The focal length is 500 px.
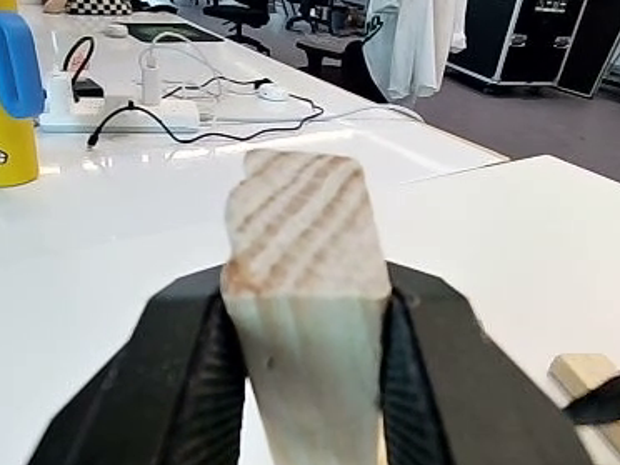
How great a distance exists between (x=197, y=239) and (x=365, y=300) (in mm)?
444

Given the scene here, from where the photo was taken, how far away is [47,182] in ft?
1.917

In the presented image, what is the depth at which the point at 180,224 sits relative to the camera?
52.4cm

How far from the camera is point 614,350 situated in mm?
412

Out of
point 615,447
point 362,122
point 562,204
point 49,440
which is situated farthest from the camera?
point 362,122

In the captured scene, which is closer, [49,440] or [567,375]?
[49,440]

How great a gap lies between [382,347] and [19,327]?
37.3cm

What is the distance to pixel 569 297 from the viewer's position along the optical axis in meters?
0.472

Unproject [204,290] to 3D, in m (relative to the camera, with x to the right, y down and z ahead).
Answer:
(-0.016, 0.009, 0.075)

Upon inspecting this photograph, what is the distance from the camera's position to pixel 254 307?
0.240 ft

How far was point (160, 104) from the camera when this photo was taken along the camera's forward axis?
2.599ft

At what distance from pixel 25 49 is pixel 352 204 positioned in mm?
502

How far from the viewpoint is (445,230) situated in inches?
22.16

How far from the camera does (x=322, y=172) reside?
0.306ft

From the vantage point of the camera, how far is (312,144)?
772 millimetres

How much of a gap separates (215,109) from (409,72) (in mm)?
1297

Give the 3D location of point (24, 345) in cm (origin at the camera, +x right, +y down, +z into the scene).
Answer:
(-20.1, 8.0, 35.2)

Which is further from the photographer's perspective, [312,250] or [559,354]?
[559,354]

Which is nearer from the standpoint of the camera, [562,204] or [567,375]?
[567,375]

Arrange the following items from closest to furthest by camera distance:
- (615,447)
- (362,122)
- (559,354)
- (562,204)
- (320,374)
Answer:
(320,374) → (615,447) → (559,354) → (562,204) → (362,122)

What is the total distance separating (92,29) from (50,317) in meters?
1.274

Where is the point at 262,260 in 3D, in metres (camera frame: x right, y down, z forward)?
(-0.007, 0.004, 0.077)
